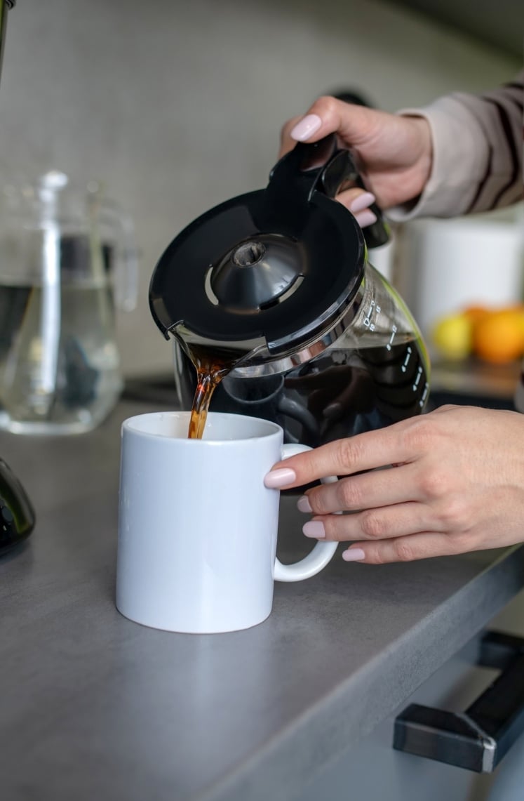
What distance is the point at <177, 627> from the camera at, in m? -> 0.644 metres
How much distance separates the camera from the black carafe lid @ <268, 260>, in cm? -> 66.8 centimetres
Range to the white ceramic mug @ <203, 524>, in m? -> 0.633 metres
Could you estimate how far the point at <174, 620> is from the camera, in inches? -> 25.3 inches
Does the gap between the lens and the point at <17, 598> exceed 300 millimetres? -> yes
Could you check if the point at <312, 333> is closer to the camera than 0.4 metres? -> no
